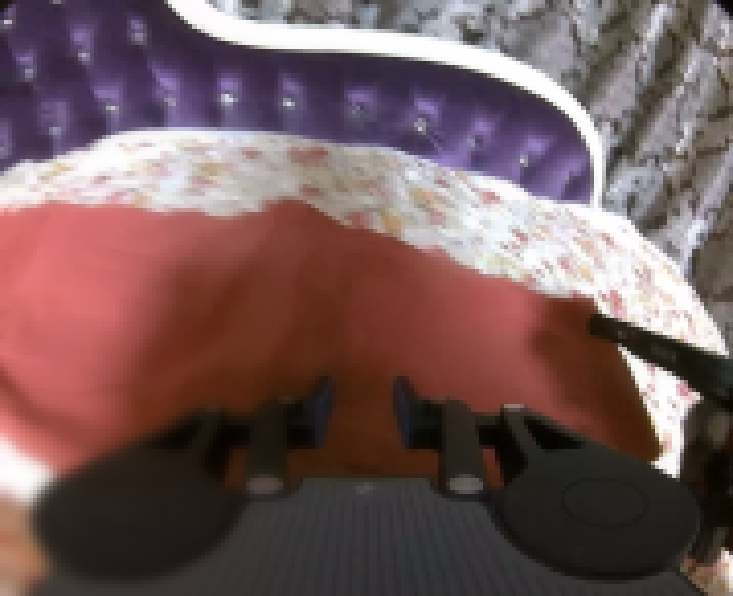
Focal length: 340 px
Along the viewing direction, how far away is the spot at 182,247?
0.217 meters.
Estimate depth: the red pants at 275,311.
0.202 meters.
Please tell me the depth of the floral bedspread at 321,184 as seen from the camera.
0.343 meters.
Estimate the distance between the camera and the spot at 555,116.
0.434 meters.
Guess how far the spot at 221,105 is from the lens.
0.401 meters.
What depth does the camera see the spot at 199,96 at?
0.385 meters.
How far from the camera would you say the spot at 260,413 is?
0.088 meters.
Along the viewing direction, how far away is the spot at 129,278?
0.188 meters.
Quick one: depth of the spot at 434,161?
0.466 meters.
